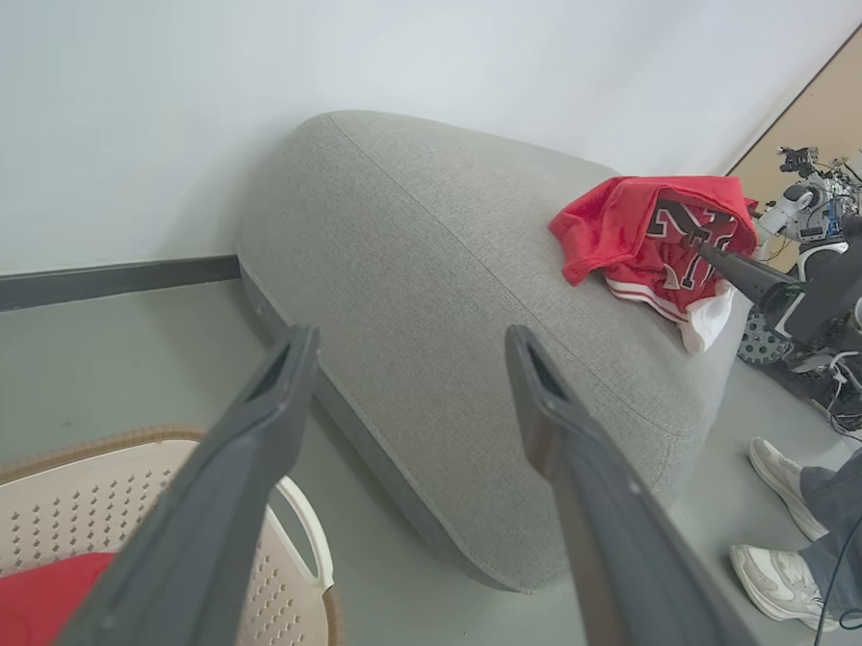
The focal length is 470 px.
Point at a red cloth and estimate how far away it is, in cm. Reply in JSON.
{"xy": [624, 225], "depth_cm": 43.1}
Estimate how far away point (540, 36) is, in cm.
74.2
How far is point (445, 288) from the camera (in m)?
0.427
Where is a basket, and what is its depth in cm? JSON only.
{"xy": [51, 509], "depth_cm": 32.0}
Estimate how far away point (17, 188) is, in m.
0.432
